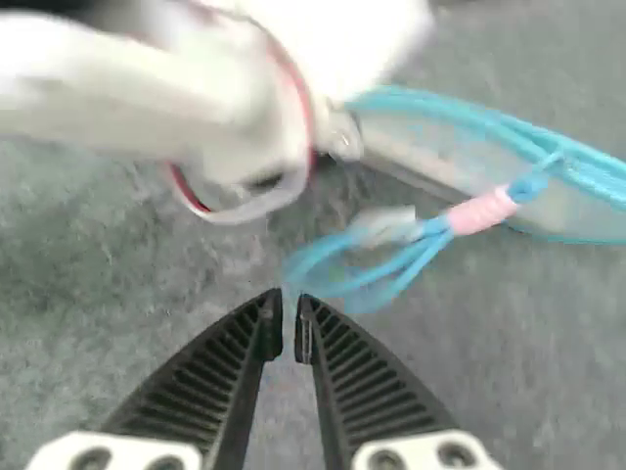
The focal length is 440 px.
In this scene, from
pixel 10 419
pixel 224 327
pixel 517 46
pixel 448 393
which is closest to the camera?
pixel 224 327

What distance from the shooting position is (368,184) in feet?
0.961

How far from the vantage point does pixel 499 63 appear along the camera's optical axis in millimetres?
330

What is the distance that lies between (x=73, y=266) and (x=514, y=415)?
0.934 feet

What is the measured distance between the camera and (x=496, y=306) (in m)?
0.298

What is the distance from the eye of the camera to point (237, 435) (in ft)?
0.290

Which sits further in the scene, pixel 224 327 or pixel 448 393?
pixel 448 393

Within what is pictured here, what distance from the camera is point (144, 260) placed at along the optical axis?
10.12 inches

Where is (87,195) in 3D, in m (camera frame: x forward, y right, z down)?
(0.256, -0.136, -0.023)

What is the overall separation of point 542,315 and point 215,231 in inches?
8.90

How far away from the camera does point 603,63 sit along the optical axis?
1.155ft

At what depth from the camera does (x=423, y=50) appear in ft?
1.044

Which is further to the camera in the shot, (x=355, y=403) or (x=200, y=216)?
(x=200, y=216)

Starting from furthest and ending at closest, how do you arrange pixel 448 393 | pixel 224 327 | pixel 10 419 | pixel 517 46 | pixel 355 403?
pixel 517 46, pixel 448 393, pixel 10 419, pixel 224 327, pixel 355 403

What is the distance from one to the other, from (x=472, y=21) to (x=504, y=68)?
4.2cm

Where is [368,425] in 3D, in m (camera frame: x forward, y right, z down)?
(0.082, 0.008, 0.035)

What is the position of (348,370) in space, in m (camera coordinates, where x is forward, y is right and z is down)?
(0.099, 0.006, 0.030)

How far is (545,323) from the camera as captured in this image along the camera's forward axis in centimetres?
30.4

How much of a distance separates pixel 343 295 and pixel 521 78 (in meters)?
0.214

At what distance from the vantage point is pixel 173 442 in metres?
0.074

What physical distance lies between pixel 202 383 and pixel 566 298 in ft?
0.968

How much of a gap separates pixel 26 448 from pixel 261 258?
15.9cm
